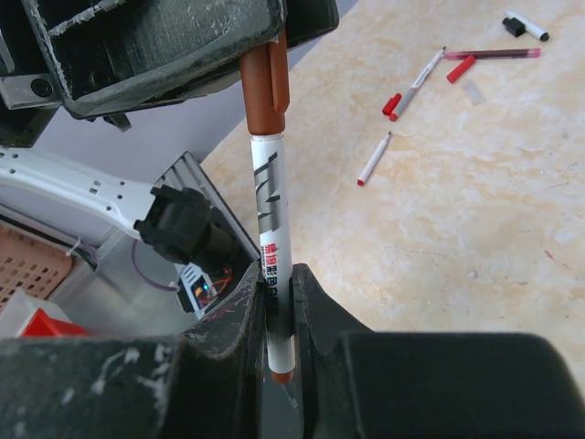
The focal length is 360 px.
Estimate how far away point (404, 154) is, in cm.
46.4
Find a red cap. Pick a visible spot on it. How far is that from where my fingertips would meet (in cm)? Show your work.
Where the fingertips would meet: at (283, 271), depth ≈ 14.9 cm
Red cap: at (458, 72), depth ≈ 46.9 cm
Forward = object depth - fingertip depth = 46.9 - 14.9 = 32.0 cm
Right of the fingertips ≈ 22.3 cm
Down from the fingertips ≈ -21.8 cm
Straight-line distance = sqrt(forward^2 + right^2 + down^2) = sqrt(32.0^2 + 22.3^2 + (-21.8)^2) = 44.7 cm
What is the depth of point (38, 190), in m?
0.411
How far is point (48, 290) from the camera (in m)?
0.762
